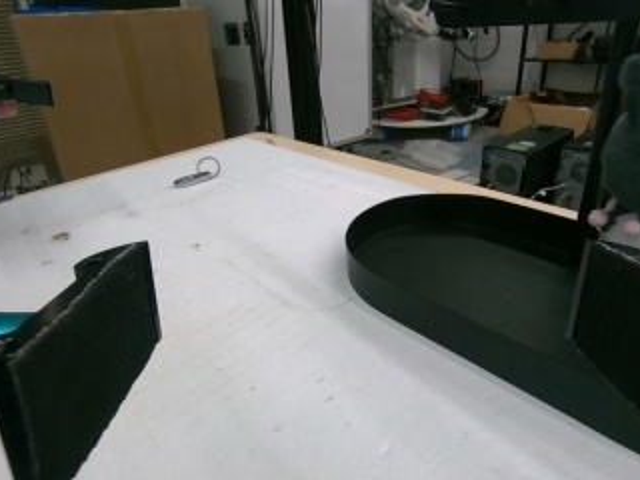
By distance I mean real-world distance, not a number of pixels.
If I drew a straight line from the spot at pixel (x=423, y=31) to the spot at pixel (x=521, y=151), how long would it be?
4.8 ft

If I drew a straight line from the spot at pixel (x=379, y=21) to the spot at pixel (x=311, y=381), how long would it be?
9.5 ft

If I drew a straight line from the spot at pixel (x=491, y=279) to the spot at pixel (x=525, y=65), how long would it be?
10.7 ft

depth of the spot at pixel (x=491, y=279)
1.1 ft

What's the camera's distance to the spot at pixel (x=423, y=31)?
8.5 ft

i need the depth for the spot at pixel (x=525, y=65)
9.9 ft

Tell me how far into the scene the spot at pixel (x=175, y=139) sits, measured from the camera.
6.6 ft

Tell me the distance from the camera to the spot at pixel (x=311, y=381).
0.8 ft

